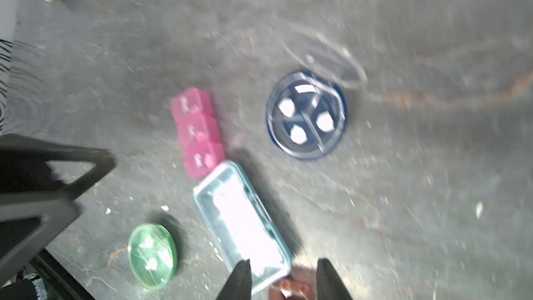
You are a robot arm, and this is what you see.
If we only count the gripper's forward direction, how far is the pink pillbox at (193, 102) from the fingertips? Answer: Roughly 16.9 centimetres.
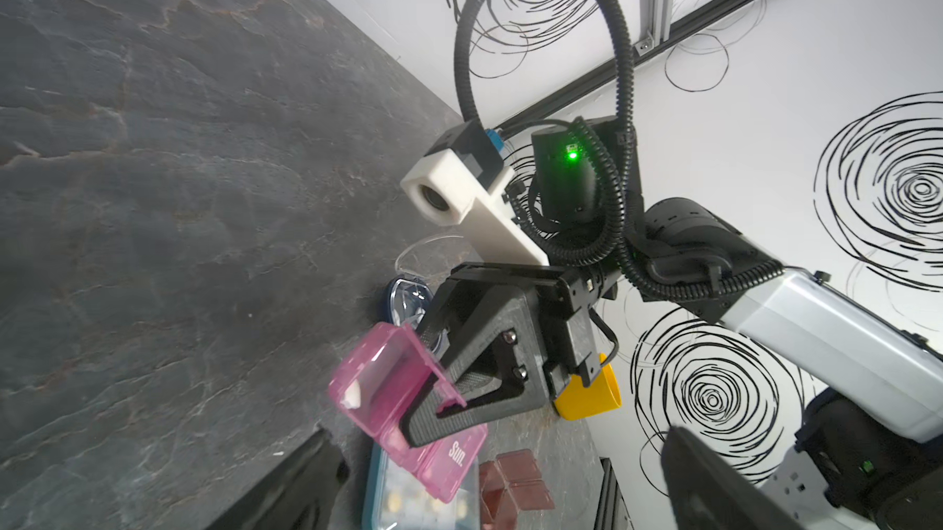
If we only count the gripper's forward direction, how far is the pink box at (378, 379) from the fingertips? Answer: Roughly 4.9 centimetres.
